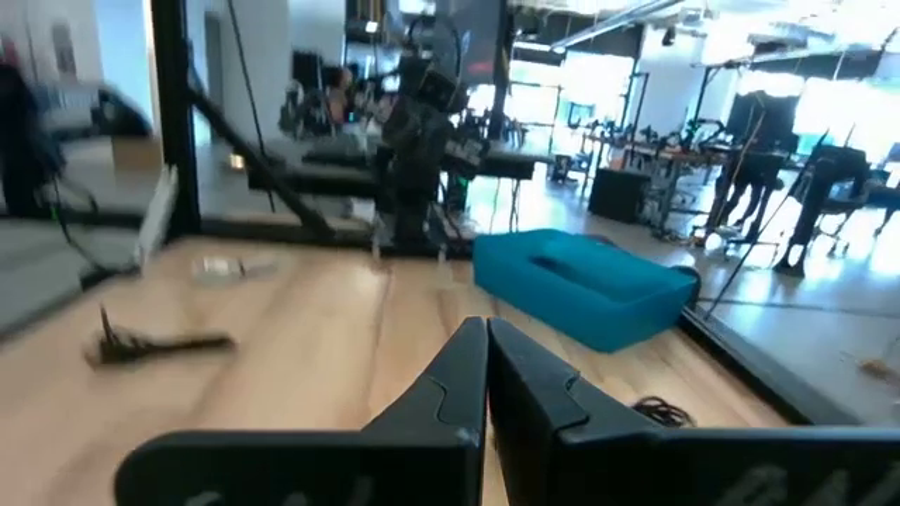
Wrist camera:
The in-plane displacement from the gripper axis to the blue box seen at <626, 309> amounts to 0.19 m right and 0.18 m down.
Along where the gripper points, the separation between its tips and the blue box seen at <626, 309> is 0.35 m.
